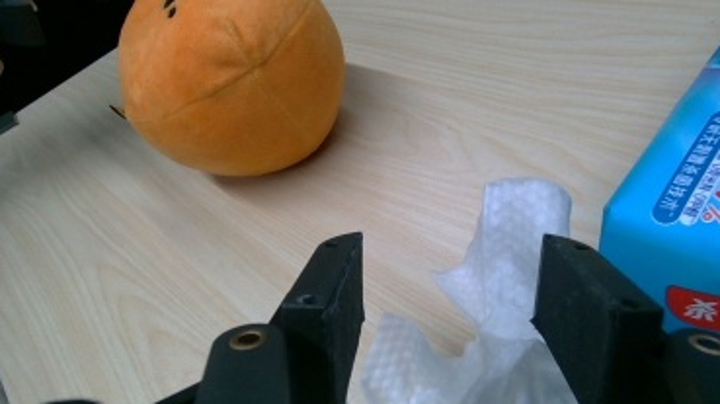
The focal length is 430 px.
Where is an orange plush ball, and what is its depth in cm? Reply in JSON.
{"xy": [233, 63], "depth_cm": 19.4}
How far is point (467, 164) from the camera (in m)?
0.224
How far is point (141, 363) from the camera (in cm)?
20.3
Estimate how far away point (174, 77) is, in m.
0.195
